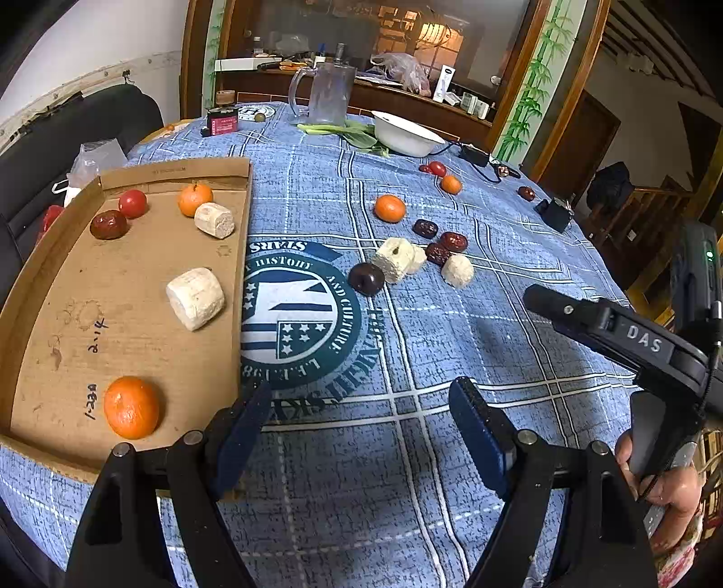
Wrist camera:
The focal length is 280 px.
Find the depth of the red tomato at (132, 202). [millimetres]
Somewhere near 193 mm.

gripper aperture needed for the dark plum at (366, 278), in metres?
About 0.027 m, judging by the image.

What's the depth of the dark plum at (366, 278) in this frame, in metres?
Estimated at 0.209 m.

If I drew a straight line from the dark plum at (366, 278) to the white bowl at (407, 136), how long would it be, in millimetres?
Close to 353 mm.

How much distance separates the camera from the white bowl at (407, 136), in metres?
It's 0.417 m away.

